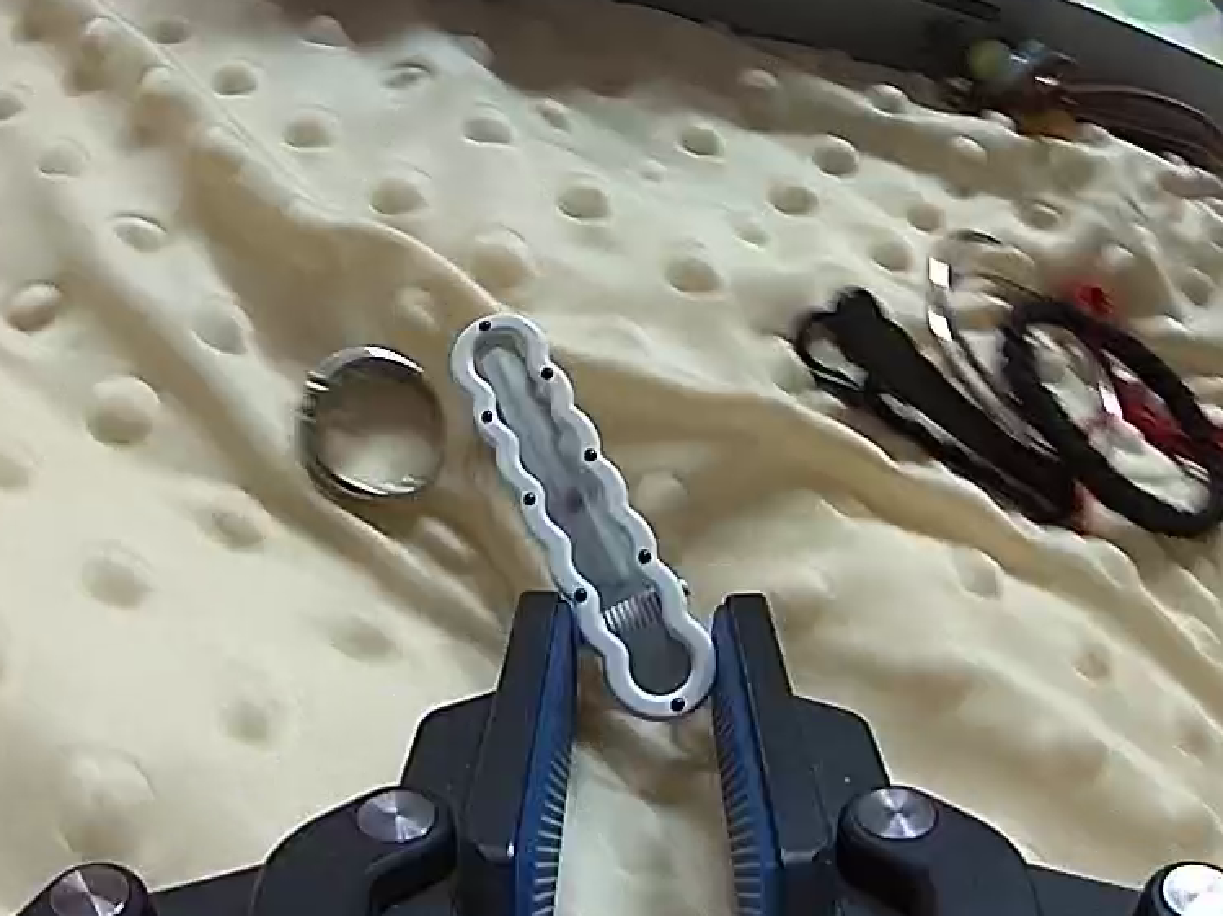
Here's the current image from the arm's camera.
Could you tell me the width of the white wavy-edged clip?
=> 0.5 inches
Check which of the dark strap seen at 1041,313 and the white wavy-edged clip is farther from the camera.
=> The dark strap
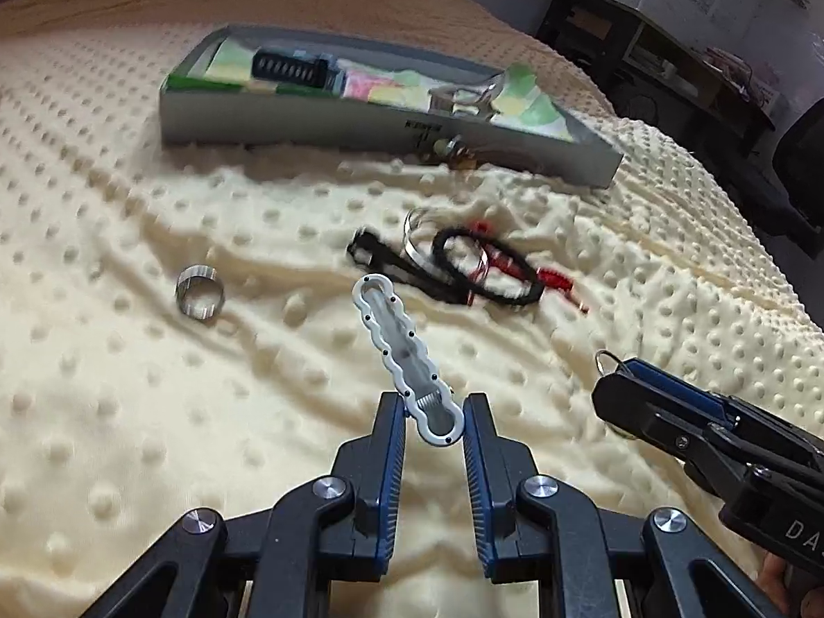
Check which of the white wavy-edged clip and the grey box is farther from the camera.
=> The grey box
